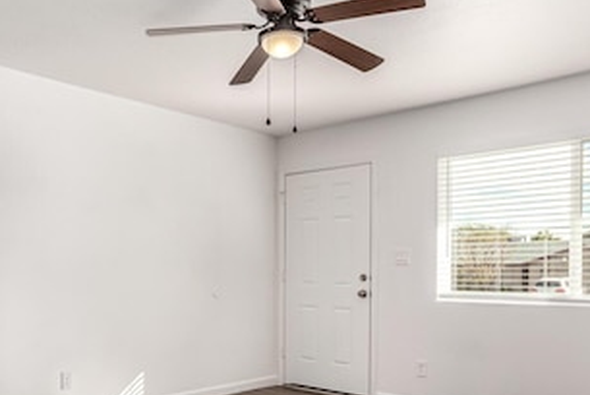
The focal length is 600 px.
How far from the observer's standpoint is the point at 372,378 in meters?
5.66

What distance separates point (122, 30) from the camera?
3607 mm

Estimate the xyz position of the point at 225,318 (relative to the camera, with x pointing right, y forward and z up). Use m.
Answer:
(-0.69, 5.77, -1.18)

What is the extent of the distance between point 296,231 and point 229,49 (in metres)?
2.71

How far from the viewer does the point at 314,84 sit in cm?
479

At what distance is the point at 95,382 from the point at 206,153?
2.37 m

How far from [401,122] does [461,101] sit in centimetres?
53

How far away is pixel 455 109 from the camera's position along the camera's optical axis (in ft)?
18.0

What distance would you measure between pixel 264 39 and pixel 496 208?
295cm

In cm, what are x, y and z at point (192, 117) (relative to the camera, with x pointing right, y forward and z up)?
(-97, 563, 73)

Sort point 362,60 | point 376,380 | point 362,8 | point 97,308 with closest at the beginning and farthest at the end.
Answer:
point 362,8 → point 362,60 → point 97,308 → point 376,380

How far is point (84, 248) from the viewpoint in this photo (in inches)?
178

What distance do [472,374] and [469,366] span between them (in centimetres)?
7

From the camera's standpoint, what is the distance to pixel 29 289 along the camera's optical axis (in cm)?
410

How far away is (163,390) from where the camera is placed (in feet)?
16.6

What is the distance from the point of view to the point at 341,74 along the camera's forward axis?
15.1 feet

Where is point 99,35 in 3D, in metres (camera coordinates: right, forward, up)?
(-1.20, 3.67, 0.98)

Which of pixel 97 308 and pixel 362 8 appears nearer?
pixel 362 8

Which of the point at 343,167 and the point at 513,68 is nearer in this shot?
the point at 513,68

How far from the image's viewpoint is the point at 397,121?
579cm

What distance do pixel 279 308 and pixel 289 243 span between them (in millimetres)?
705

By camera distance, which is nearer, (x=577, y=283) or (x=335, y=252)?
(x=577, y=283)

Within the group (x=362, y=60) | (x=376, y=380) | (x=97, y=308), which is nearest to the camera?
(x=362, y=60)
